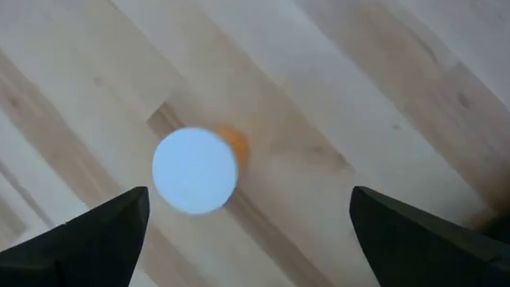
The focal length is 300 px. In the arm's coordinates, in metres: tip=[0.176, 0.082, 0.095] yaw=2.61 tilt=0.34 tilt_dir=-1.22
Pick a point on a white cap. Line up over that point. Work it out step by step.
White cap: at (195, 164)
Spot straight below the gripper: (279, 153)
Gap right in the picture ≈ -0.037 m
Gap up in the picture ≈ 0.003 m
Picture right, in the arm's axes = (cos(yaw), sin(yaw)) = (cos(2.61), sin(2.61)) = (-0.862, 0.507)
Picture up, in the arm's axes = (-sin(yaw), cos(yaw)) = (-0.507, -0.862)
Move = gap right · picture right + gap up · picture up = -0.037 · (-0.862, 0.507) + 0.003 · (-0.507, -0.862) = (0.030, -0.021) m
Target = tip + move = (0.176, 0.082) + (0.030, -0.021) = (0.206, 0.061) m
Length of the move = √(0.030² + (-0.021)²) = 0.037 m
Lined up before the move (within 0.02 m)? 0.037 ≥ 0.02, so no
